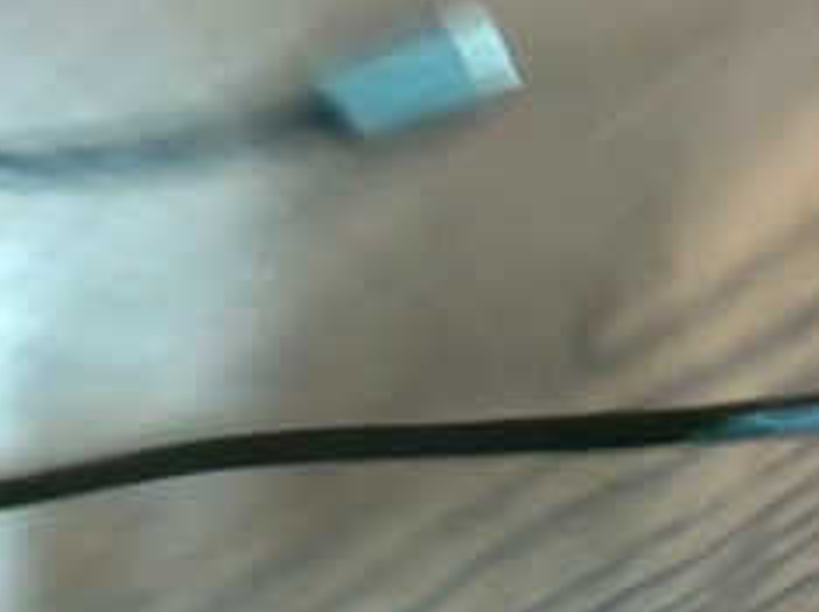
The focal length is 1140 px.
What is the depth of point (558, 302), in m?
0.197
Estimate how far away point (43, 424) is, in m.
0.191
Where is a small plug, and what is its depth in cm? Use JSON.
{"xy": [428, 75], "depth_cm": 19.1}
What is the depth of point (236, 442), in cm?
19.4
